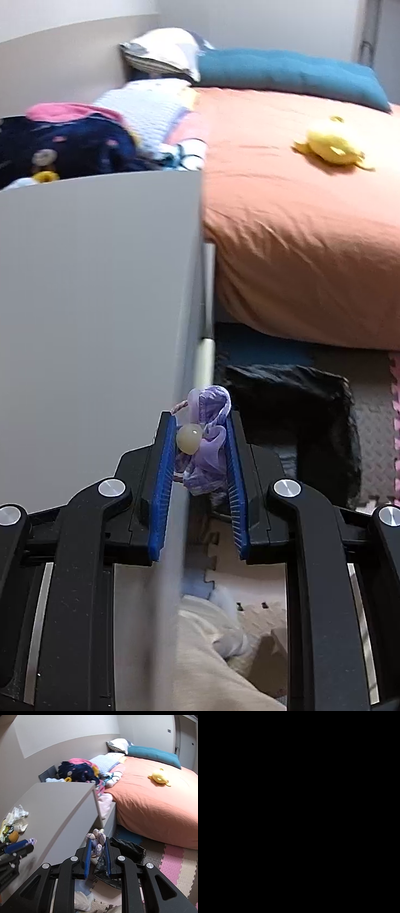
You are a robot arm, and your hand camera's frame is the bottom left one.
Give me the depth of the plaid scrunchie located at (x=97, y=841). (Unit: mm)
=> about 116 mm
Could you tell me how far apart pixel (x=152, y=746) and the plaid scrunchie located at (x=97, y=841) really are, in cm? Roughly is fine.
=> about 290 cm
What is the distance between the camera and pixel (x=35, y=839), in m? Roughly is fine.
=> about 0.23 m
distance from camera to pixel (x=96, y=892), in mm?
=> about 629 mm
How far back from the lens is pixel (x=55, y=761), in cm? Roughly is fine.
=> about 64 cm
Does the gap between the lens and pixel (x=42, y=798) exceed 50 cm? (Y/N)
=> N
